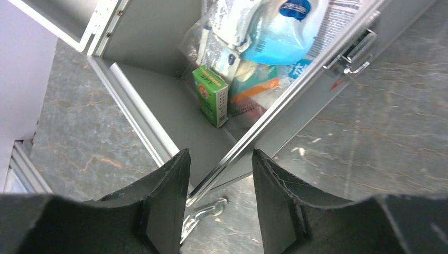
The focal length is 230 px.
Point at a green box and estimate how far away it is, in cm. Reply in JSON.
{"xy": [212, 87], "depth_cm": 20.1}
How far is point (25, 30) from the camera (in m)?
0.477
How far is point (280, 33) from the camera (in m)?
0.174
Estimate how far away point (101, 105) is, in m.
0.384
